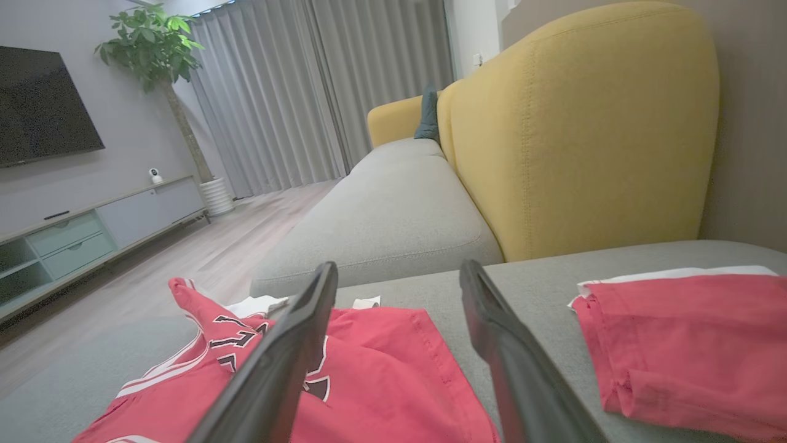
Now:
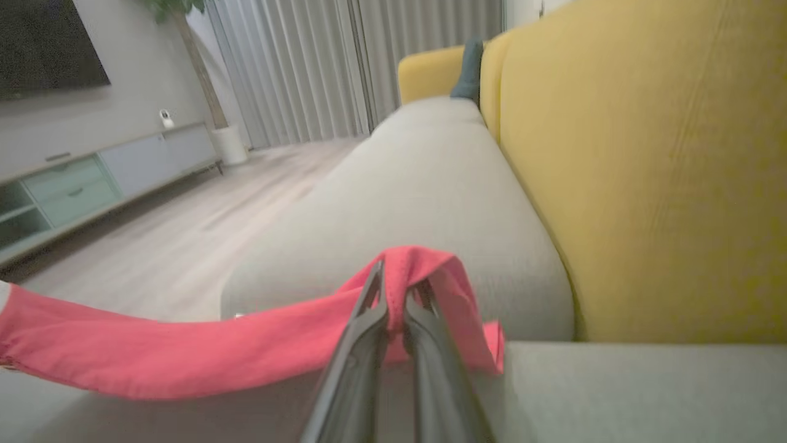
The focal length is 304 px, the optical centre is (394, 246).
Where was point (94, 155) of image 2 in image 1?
[93, 211]
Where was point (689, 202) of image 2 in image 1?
[537, 175]
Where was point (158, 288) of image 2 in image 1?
hidden
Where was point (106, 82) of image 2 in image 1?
[100, 146]
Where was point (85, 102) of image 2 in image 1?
[81, 165]
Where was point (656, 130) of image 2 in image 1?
[513, 139]
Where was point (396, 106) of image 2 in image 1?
[368, 150]
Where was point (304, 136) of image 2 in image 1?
[285, 183]
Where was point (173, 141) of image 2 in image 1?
[164, 195]
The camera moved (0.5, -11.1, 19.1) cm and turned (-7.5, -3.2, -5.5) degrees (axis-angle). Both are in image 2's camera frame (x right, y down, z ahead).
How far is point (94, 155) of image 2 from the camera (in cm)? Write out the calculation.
Same point in image 1: (93, 211)
Lens distortion: too large to triangulate
Depth ≈ 178.2 cm
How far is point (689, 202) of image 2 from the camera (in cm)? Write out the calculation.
Same point in image 1: (537, 175)
Lens distortion: too large to triangulate
Depth ≈ 25.8 cm
